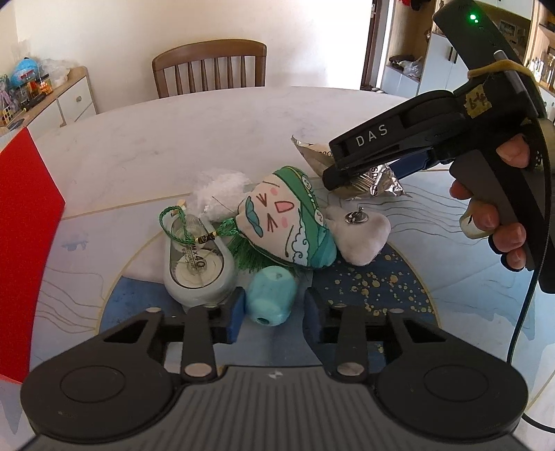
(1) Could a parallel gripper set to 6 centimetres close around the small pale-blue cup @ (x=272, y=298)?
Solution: yep
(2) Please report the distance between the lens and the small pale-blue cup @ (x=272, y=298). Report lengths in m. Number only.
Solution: 0.133
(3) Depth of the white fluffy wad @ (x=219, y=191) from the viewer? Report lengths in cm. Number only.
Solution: 20.6
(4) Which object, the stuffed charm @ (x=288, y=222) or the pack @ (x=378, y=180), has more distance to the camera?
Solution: pack
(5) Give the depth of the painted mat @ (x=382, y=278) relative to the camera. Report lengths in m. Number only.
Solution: 0.180
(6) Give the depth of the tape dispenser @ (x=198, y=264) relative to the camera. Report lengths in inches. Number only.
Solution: 6.6
